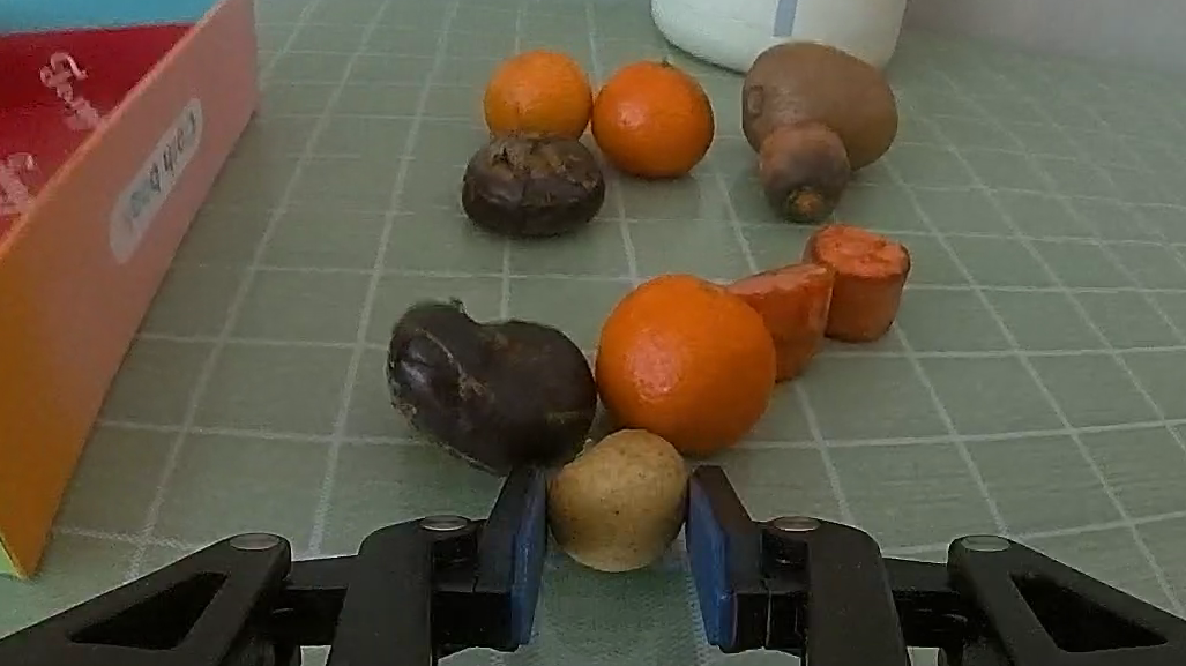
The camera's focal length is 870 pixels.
The brown kiwi at (795, 83) and the tangerine at (686, 365): which one is nearer to the camera?
the tangerine
Give me the longest visible dimension of the dark wrinkled fruit at (506, 396). Measure in centimetres.
4.2 cm
